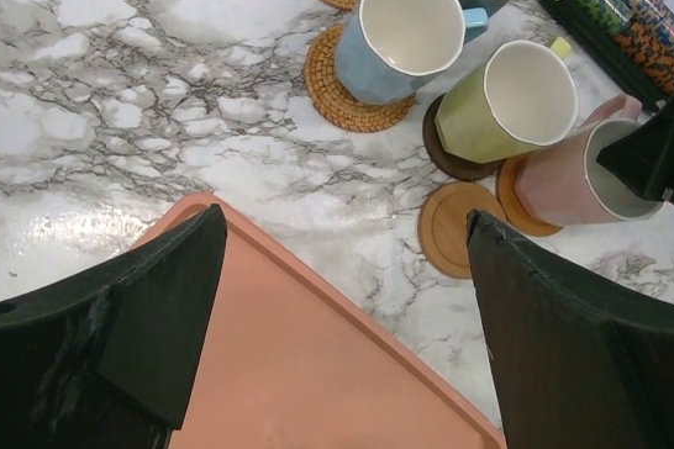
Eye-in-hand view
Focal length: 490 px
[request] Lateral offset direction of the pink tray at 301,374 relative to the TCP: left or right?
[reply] left
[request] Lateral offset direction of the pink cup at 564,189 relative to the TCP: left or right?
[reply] right
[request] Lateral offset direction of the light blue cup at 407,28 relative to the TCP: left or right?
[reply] right
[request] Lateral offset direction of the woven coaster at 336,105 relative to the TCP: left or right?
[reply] left
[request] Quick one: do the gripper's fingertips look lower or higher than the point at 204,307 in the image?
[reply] higher
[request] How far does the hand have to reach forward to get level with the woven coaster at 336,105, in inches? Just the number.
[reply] 9
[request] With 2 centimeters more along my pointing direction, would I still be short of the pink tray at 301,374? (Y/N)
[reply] Y
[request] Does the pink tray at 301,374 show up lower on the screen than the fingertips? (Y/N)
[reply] Y
